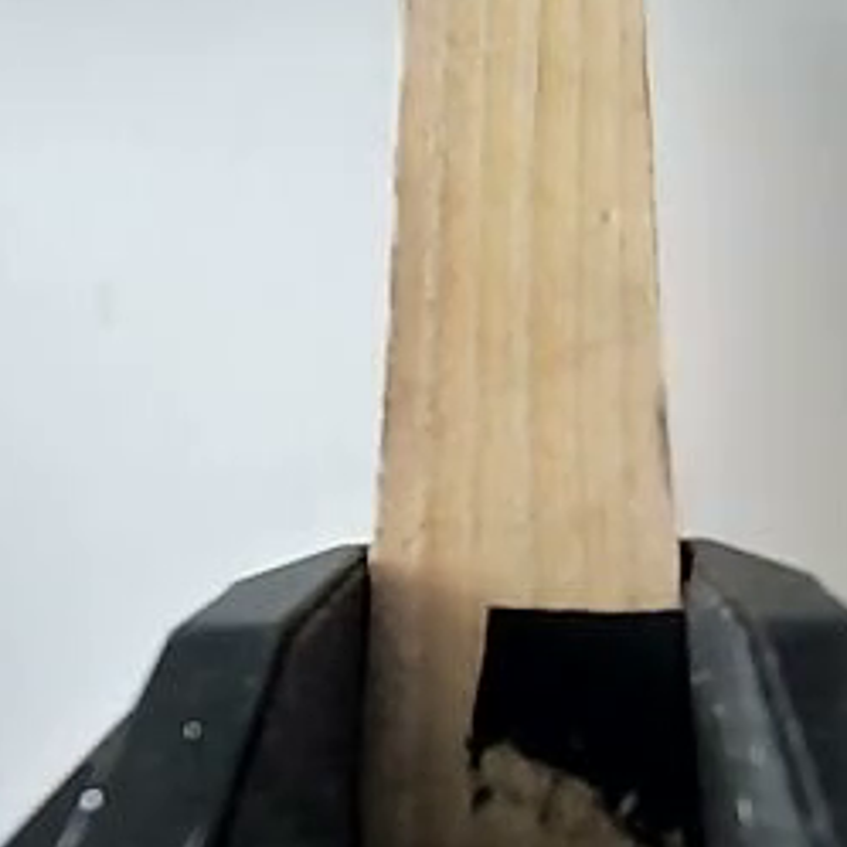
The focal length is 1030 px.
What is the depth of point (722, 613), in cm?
7.9
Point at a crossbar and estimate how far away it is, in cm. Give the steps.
Pixel: (518, 141)
Edges: (393, 279), (655, 273)
Size in pixels = √((655 − 393)² + (279 − 273)²) = 262 px
True size ≈ 2.6 cm
Depth = focal length × true size / size in pixels = 1030 × 2.6 / 262 = 10.2 cm
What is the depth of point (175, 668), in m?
0.07
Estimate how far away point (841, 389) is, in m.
0.14
